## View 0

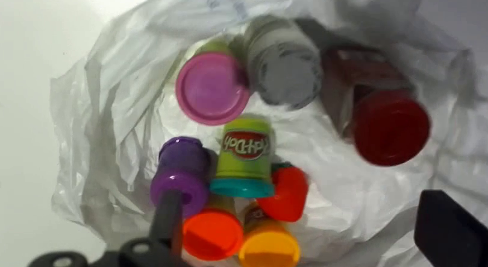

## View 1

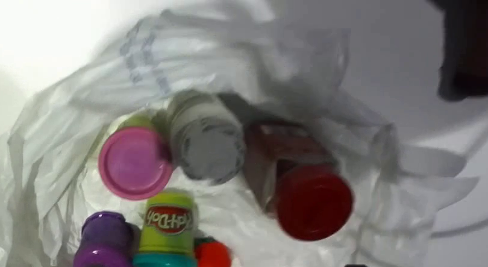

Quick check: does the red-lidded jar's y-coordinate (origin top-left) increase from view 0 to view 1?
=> yes
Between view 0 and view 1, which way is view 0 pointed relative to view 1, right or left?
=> left
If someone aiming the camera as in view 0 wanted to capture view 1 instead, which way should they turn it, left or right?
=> right
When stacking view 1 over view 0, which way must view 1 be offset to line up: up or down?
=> up
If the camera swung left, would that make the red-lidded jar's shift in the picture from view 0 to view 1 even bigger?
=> no
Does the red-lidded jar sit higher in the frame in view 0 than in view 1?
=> yes
